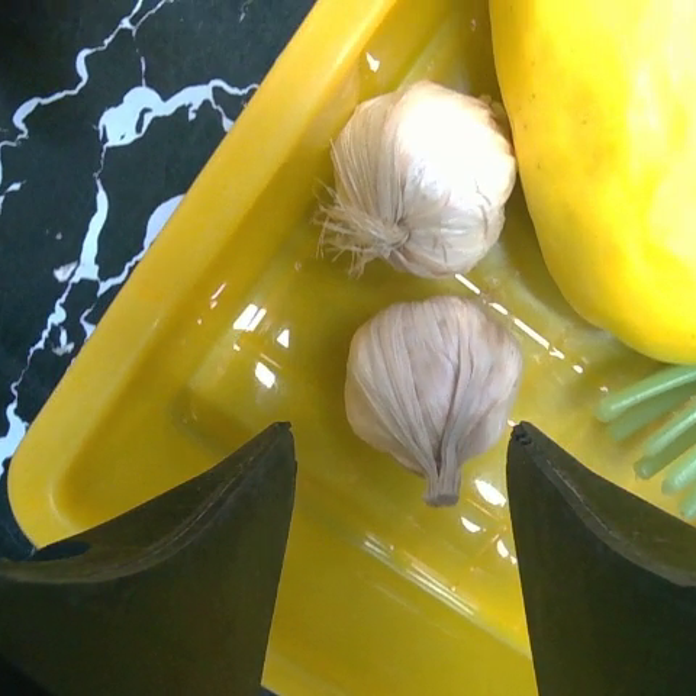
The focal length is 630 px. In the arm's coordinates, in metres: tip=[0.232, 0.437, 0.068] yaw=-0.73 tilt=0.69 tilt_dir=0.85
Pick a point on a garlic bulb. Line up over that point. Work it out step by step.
Garlic bulb: pixel (429, 377)
Where the gripper would land: (374, 422)
Gap right in the picture: about 0.013 m
Gap up in the picture: about 0.012 m
Picture right, in the arm's axes = (cos(yaw), sin(yaw)) = (cos(-0.73), sin(-0.73)) = (0.745, -0.667)
Picture up, in the arm's axes = (-sin(yaw), cos(yaw)) = (0.667, 0.745)
Move = gap right * picture right + gap up * picture up = 0.013 * (0.745, -0.667) + 0.012 * (0.667, 0.745) = (0.018, 0.000) m
Target = tip + move = (0.232, 0.437) + (0.018, 0.000) = (0.250, 0.437) m
Distance to move = sqrt(0.018^2 + 0.000^2) = 0.018 m
Lined up before the move (within 0.02 m)? 0.018 < 0.02, so yes
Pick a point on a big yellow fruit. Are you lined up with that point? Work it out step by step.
Big yellow fruit: pixel (647, 160)
Where the gripper would land: (374, 422)
Gap right in the picture: about 0.059 m
Gap up in the picture: about 0.060 m
Picture right, in the arm's axes = (cos(yaw), sin(yaw)) = (cos(-0.73), sin(-0.73)) = (0.745, -0.667)
Picture up, in the arm's axes = (-sin(yaw), cos(yaw)) = (0.667, 0.745)
Move = gap right * picture right + gap up * picture up = 0.059 * (0.745, -0.667) + 0.060 * (0.667, 0.745) = (0.084, 0.005) m
Target = tip + move = (0.232, 0.437) + (0.084, 0.005) = (0.316, 0.442) m
Distance to move = sqrt(0.084^2 + 0.005^2) = 0.084 m
Lined up (within 0.02 m)? 0.084 >= 0.02, so no
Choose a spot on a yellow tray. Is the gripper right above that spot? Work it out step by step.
Yellow tray: pixel (161, 363)
Where the gripper would land: (374, 422)
Gap right in the picture: about -0.048 m
Gap up in the picture: about 0.016 m
Picture right, in the arm's axes = (cos(yaw), sin(yaw)) = (cos(-0.73), sin(-0.73)) = (0.745, -0.667)
Picture up, in the arm's axes = (-sin(yaw), cos(yaw)) = (0.667, 0.745)
Move = gap right * picture right + gap up * picture up = -0.048 * (0.745, -0.667) + 0.016 * (0.667, 0.745) = (-0.025, 0.044) m
Target = tip + move = (0.232, 0.437) + (-0.025, 0.044) = (0.207, 0.481) m
Distance to move = sqrt((-0.025)^2 + 0.044^2) = 0.051 m
Lined up (within 0.02 m)? 0.051 >= 0.02, so no
